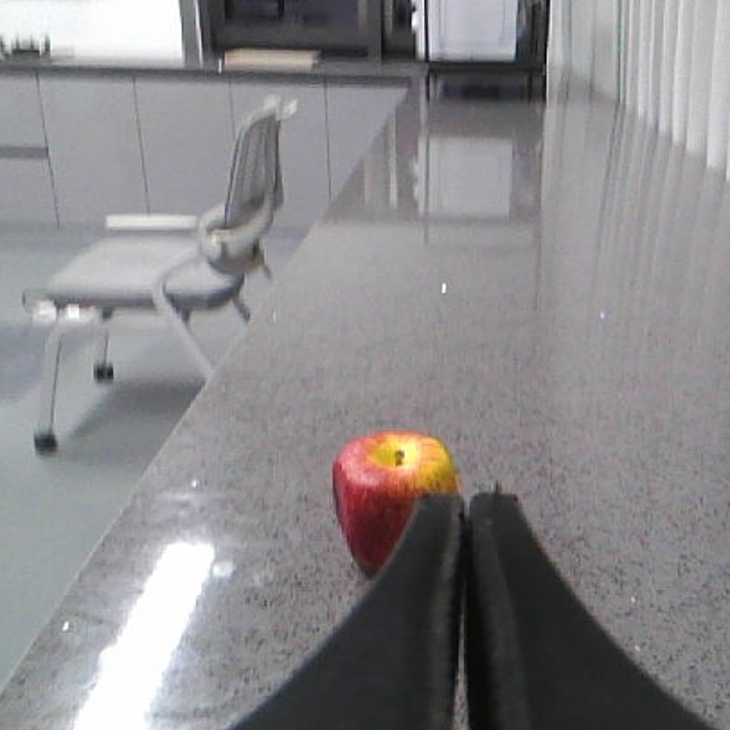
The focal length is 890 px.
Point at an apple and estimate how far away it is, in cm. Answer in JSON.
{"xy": [387, 468], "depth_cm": 46.2}
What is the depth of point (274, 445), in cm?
61.6
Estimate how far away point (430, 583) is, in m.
0.10
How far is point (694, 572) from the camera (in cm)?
48.7
